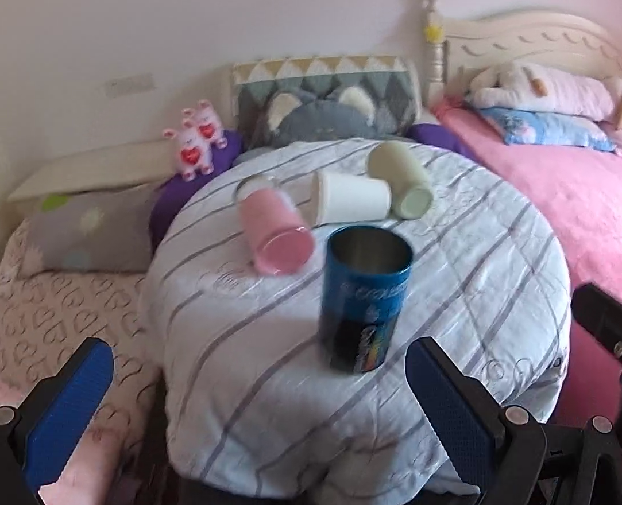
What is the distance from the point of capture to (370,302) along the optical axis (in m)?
0.237

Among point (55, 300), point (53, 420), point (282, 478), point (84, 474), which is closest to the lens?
point (53, 420)

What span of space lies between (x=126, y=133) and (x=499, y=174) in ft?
5.090

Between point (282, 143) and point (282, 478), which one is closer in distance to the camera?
point (282, 478)

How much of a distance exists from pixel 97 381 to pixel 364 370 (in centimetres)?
22.8

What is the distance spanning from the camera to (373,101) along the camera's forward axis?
45.87 inches

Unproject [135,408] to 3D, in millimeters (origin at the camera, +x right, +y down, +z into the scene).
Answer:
(-385, 364, 679)

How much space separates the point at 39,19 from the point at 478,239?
1.886m

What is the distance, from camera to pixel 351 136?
1.106 m

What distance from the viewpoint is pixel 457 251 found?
0.405 meters

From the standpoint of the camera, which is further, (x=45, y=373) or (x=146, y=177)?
(x=146, y=177)

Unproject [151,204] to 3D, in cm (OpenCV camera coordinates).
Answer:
(-50.8, -15.6, 105.0)

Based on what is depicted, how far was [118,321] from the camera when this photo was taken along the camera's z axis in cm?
87.1

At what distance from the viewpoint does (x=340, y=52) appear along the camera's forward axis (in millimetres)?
1259

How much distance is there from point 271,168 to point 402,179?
25.3 centimetres

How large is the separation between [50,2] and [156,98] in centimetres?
76.1

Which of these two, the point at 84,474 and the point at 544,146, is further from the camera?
the point at 544,146

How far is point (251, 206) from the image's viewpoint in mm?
397

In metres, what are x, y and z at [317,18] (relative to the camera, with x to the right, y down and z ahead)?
(0.057, -0.908, 1.167)

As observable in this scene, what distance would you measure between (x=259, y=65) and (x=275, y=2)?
278mm

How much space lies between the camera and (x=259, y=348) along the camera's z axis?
31.3 cm

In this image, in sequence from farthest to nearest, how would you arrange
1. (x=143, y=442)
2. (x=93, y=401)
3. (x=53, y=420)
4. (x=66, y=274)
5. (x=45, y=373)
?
1. (x=66, y=274)
2. (x=45, y=373)
3. (x=143, y=442)
4. (x=93, y=401)
5. (x=53, y=420)

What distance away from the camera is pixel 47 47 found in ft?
3.630
